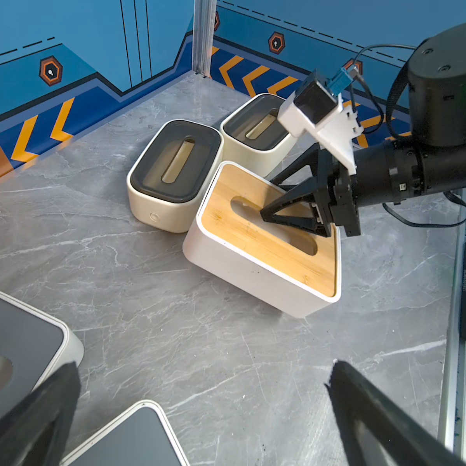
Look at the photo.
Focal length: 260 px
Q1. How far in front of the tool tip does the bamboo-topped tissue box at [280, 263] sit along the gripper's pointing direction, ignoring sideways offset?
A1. 175 mm.

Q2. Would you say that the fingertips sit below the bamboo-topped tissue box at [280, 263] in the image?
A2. Yes.

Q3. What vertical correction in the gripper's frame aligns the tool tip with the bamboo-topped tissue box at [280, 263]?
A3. 71 mm down.

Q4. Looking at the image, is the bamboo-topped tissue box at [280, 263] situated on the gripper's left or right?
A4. Right.

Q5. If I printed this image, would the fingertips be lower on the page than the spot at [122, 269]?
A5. Yes.

